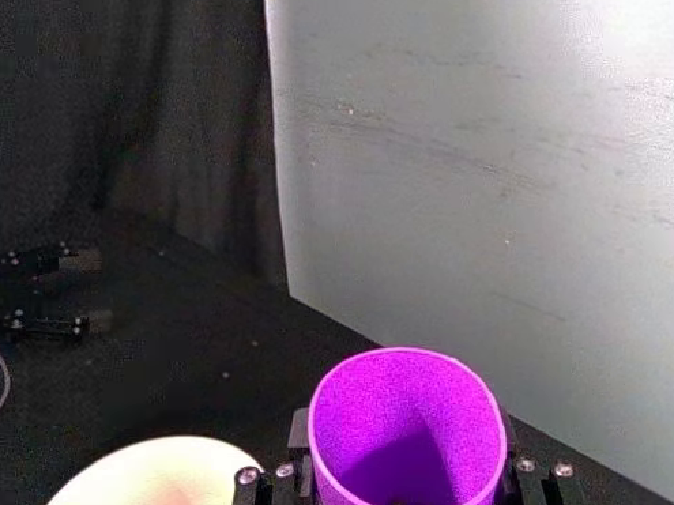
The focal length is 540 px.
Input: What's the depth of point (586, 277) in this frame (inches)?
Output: I'd say 28.0 in.
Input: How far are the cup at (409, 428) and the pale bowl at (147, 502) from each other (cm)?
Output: About 26.8 cm apart.
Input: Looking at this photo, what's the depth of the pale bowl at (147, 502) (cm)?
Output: That's 36.4 cm.
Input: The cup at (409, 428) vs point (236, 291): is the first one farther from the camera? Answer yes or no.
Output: No
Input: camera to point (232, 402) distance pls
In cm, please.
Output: Roughly 51.4 cm from the viewpoint.
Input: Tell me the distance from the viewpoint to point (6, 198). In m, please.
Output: It's roughly 0.858 m from the lens.
